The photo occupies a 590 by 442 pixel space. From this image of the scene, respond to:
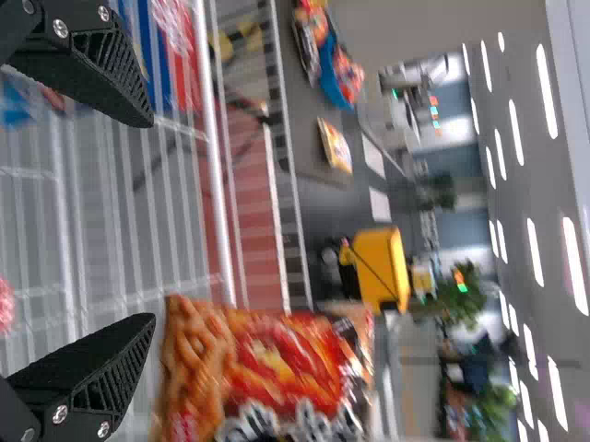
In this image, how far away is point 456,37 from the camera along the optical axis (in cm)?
191.4

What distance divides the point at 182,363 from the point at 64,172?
0.418 meters

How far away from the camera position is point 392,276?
126.51 inches

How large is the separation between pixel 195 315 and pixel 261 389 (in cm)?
8.4

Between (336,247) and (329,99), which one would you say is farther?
(336,247)

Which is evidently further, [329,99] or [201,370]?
[329,99]

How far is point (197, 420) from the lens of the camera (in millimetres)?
276

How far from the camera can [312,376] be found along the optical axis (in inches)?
12.15

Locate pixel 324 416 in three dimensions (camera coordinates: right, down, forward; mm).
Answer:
(20, 161, 293)

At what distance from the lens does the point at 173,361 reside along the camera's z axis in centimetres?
29.5

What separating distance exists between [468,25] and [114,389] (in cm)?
220.0

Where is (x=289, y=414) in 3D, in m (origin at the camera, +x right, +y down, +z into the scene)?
(-0.007, 0.158, 0.289)

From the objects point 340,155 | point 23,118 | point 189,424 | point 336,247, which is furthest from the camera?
point 336,247

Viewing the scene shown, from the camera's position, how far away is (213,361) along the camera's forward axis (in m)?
0.292

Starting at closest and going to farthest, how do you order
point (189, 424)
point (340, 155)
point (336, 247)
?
point (189, 424) → point (340, 155) → point (336, 247)

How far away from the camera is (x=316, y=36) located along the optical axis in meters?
1.368

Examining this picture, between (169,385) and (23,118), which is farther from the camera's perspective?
(23,118)

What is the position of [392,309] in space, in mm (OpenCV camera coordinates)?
(830, 815, 3236)

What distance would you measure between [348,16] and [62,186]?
1616 mm

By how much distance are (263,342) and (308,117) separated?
1.112 metres

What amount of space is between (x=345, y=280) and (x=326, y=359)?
10.406 ft

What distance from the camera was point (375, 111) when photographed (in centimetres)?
608.9

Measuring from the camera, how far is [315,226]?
11.184 ft
